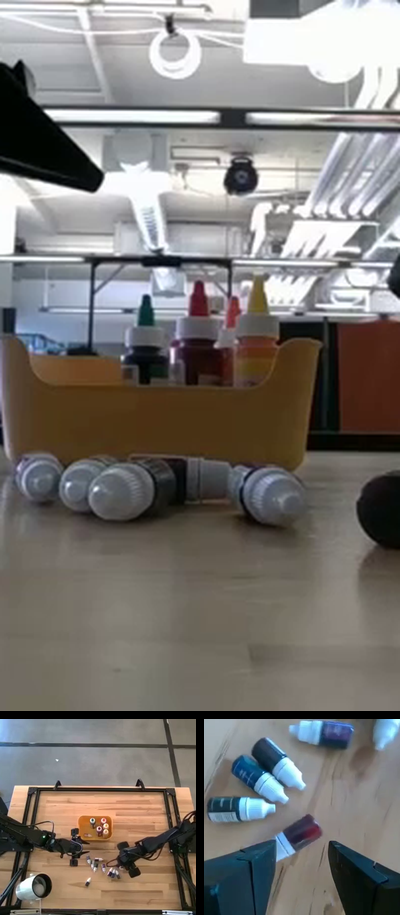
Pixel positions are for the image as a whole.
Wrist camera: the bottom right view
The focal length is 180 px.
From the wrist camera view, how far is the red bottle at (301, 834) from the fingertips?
From the fingertips, the distance to the red bottle at (301, 834) comes to 1.7 cm.
